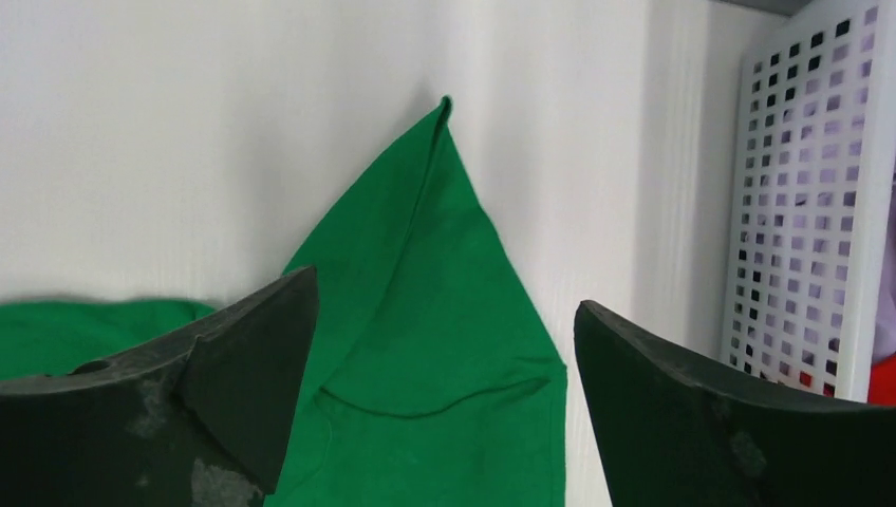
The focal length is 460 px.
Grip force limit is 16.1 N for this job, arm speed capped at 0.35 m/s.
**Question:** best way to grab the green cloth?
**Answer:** Pinch a raised fold, lift gently

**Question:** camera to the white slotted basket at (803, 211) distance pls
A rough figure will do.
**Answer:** around 216 mm

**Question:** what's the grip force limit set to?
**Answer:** 16.1 N

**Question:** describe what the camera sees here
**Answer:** A rumpled green cloth lies on a white surface between two dark gripper fingers, with a white perforated basket holding purple and red items at the right.

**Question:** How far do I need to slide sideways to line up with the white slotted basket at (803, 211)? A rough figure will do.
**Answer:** right: 172 mm

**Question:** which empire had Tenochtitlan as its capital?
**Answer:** Tenochtitlan was the capital of the Aztec Empire.

